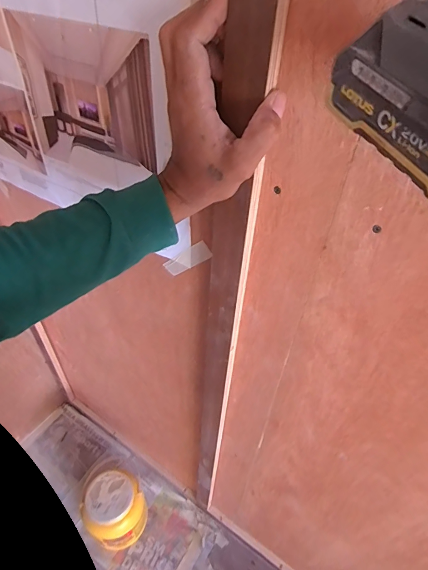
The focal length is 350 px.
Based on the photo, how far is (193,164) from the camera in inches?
11.88

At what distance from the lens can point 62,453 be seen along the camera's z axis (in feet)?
3.758

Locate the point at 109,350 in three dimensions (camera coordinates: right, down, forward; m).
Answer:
(-0.247, 0.155, 0.827)

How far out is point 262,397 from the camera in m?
0.562

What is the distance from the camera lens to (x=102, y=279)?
0.361 m

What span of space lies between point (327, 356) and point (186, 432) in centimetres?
52.5

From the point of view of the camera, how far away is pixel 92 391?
108.5 centimetres

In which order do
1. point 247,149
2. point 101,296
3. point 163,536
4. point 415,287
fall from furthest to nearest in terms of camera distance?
point 163,536, point 101,296, point 415,287, point 247,149

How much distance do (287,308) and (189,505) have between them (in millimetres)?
887

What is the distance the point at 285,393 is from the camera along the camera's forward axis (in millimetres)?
519

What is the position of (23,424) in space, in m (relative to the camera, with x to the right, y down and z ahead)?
(-0.616, 0.451, 1.138)

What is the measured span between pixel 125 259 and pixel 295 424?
1.250 ft

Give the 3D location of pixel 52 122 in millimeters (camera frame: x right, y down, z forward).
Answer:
(-217, -218, 471)

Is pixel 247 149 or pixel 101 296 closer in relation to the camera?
pixel 247 149

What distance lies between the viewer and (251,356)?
20.31 inches

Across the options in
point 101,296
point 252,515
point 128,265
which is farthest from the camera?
point 252,515

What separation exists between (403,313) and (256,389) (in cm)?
28.2

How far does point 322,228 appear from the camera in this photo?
1.096ft

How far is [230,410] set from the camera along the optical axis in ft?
2.128

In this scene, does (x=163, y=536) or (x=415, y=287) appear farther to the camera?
(x=163, y=536)

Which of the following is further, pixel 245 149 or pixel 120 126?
pixel 120 126

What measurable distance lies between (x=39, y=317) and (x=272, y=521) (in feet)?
2.490

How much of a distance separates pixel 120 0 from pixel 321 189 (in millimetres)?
252
